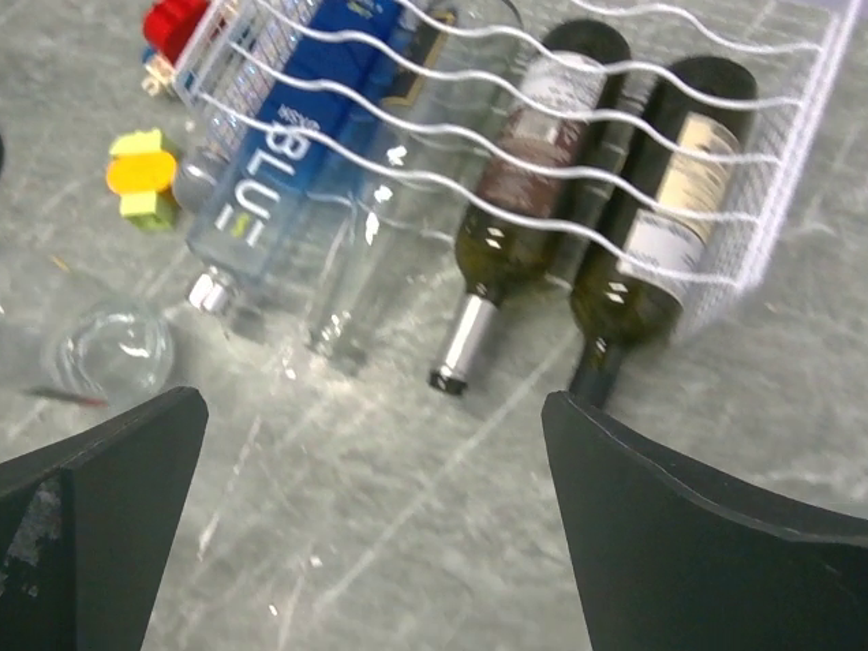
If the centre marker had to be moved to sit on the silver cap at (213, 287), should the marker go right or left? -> Left
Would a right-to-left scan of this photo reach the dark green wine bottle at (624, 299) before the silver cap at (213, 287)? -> Yes
